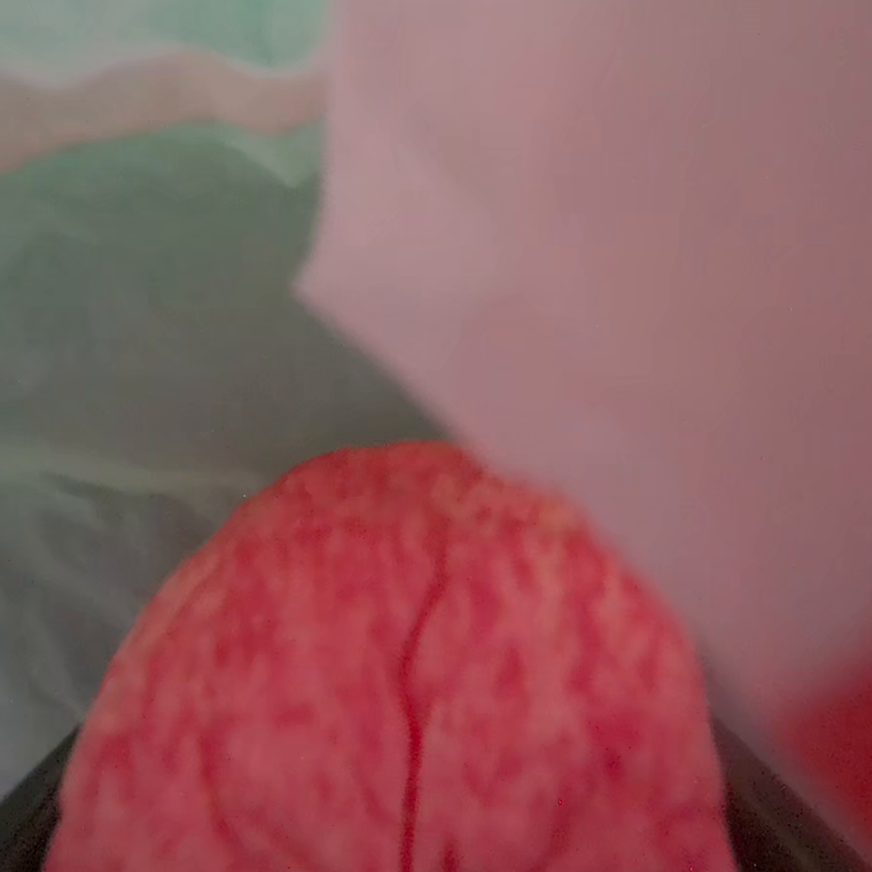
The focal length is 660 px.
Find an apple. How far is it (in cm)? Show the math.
Location: (393, 619)
Opposite edges: (92, 710), (706, 710)
Span in pixels = 706 - 92 = 614 px
Real span ~ 6.6 cm
Distance = focal length * real span / span in pixels = 660 * 6.6 / 614 = 7.1 cm
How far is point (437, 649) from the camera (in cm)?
6.8
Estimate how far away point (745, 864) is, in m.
0.08
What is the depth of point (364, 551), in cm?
7.3
